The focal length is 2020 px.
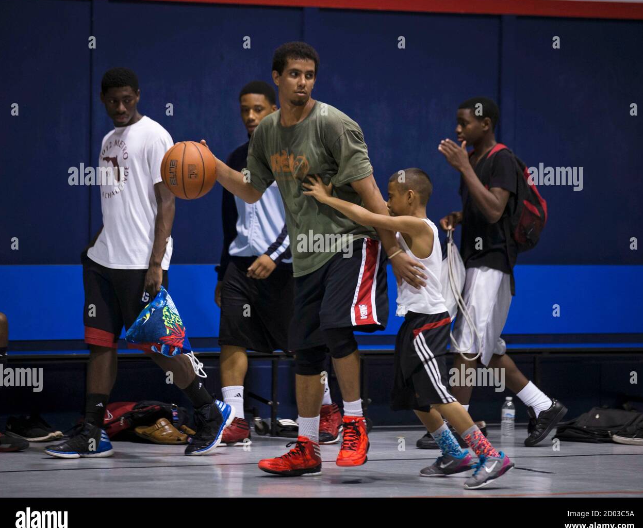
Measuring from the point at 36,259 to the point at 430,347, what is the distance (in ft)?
19.3

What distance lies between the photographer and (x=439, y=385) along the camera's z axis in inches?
349

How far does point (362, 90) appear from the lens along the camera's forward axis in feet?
51.0

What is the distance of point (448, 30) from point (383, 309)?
22.8ft

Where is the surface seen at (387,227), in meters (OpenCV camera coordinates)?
(0.29, -0.16, 8.91)

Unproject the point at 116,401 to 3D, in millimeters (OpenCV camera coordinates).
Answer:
(-1377, 924, 13594)

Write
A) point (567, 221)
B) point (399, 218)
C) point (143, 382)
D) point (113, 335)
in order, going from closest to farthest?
point (399, 218) → point (113, 335) → point (143, 382) → point (567, 221)

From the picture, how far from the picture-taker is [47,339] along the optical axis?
13815 millimetres

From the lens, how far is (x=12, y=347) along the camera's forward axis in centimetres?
1396

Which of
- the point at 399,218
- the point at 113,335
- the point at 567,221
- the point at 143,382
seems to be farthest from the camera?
the point at 567,221

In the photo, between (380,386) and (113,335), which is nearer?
(113,335)

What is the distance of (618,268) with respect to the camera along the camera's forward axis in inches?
621

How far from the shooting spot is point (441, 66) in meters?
15.8

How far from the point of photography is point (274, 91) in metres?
13.0

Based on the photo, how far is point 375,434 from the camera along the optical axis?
13122 mm

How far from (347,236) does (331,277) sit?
8.1 inches

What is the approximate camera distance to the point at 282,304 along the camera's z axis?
12.2m

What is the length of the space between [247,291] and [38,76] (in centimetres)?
303

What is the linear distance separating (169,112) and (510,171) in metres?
3.66

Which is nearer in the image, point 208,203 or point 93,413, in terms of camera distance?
point 93,413

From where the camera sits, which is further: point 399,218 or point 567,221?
point 567,221

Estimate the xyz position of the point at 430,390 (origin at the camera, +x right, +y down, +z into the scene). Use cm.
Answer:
(48, 55, 885)

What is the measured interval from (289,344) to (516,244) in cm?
329
